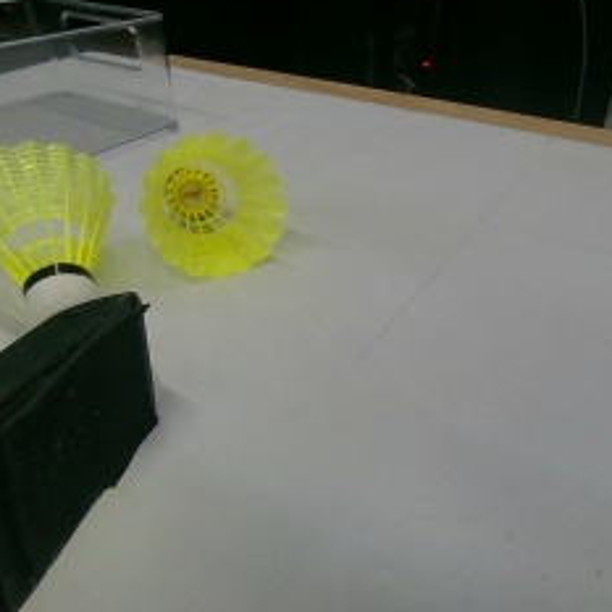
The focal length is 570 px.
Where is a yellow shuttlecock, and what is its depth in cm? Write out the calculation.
Position in the image: (214, 200)
Endpoints: (212, 132), (212, 277)
Size in the image = 277 - 132 = 145 px
True size ≈ 6.4 cm
Depth = focal length * true size / size in the image = 570 * 6.4 / 145 = 25.2 cm
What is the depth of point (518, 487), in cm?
17.4
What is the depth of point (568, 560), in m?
0.154
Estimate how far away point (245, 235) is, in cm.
26.8
